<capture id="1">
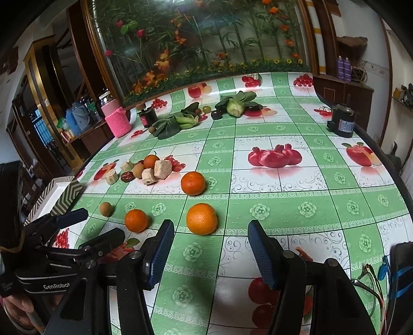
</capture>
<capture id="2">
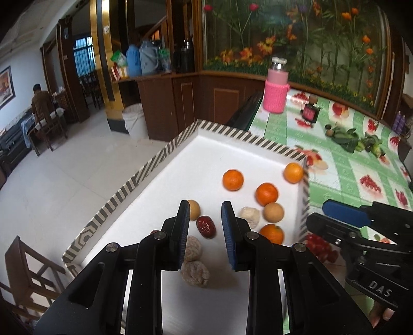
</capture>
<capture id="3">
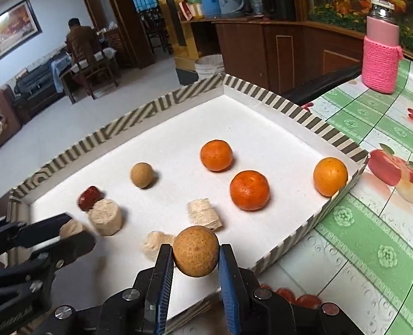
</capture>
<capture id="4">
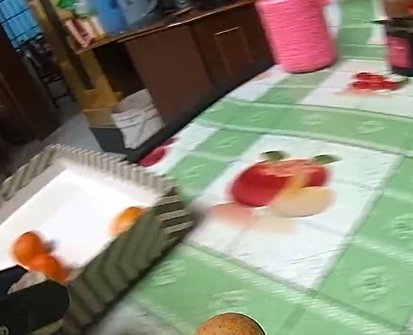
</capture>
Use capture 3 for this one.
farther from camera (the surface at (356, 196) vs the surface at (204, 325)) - the surface at (356, 196)
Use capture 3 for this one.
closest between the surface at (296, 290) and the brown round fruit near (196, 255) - the brown round fruit near (196, 255)
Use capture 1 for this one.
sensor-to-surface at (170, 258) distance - 6.1 in
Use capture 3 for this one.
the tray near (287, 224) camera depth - 6.6 in
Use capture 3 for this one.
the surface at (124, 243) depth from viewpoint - 6.9 in
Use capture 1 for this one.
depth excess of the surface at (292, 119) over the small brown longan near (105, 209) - 3.6 in
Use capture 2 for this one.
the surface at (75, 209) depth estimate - 39.9 in
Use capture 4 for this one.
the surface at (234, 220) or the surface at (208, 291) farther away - the surface at (234, 220)
